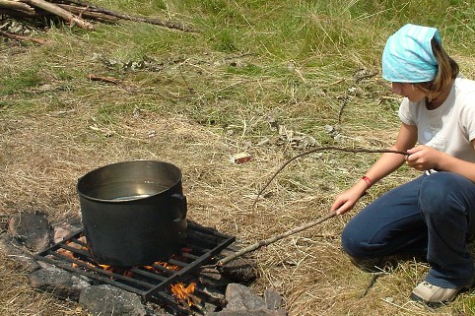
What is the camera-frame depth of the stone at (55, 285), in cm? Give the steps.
Edge pixels: (29, 274), (81, 292)
Actual size across the view: about 21.9 cm
Apparent size = sqrt((81 - 29)^2 + (292 - 274)^2) = 55 px
Focal length: about 730 px
Depth = focal length * actual size / apparent size = 730 * 21.9 / 55 = 290.7 cm
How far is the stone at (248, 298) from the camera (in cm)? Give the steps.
Edge pixels: (224, 308), (267, 308)
Actual size across the view: about 17.3 cm
Apparent size = 267 - 224 = 43 px
Depth = focal length * actual size / apparent size = 730 * 17.3 / 43 = 293.7 cm
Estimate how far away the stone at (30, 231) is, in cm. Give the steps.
Edge pixels: (8, 231), (53, 231)
Actual size across the view: about 20.4 cm
Apparent size = 53 - 8 = 45 px
Depth = focal length * actual size / apparent size = 730 * 20.4 / 45 = 330.9 cm
